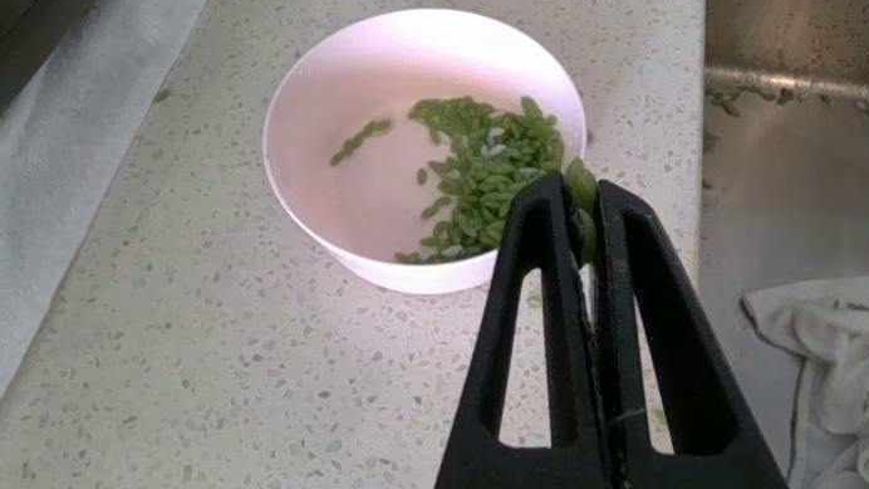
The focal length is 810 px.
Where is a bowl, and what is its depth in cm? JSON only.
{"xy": [427, 53], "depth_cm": 33.3}
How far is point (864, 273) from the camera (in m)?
0.547
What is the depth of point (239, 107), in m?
0.355
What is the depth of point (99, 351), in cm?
29.7
